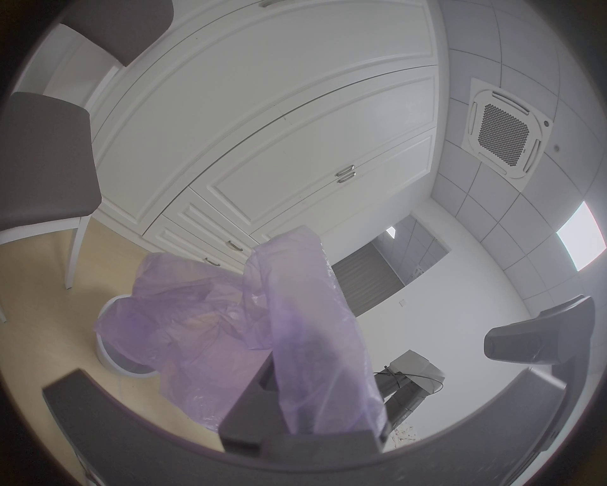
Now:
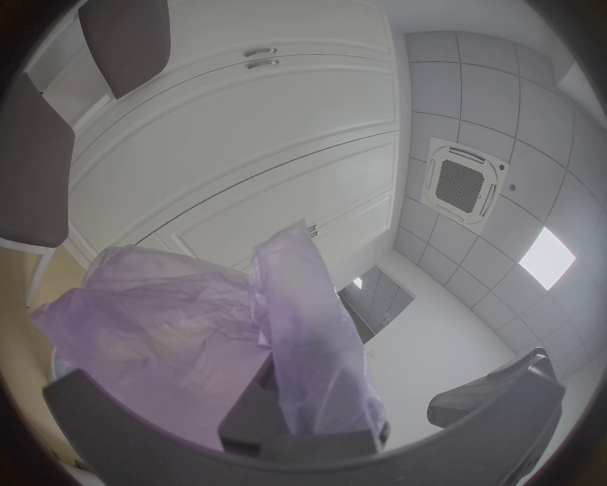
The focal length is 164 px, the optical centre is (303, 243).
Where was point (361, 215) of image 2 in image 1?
[400, 156]
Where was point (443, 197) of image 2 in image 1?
[486, 144]
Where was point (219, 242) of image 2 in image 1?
[255, 187]
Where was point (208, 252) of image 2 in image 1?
[245, 198]
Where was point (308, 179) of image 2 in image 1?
[344, 115]
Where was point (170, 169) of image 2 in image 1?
[197, 118]
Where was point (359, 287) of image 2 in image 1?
[393, 236]
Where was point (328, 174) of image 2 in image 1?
[365, 108]
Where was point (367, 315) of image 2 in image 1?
[398, 265]
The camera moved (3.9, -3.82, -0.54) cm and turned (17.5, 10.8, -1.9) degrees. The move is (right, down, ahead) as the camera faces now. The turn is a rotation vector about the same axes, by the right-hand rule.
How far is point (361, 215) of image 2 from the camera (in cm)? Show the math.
In image 1: (400, 156)
Lens distortion: too large to triangulate
Depth by eye ≈ 102.5 cm
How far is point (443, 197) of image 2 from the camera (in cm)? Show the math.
In image 1: (486, 144)
Lens distortion: too large to triangulate
Depth by eye ≈ 153.5 cm
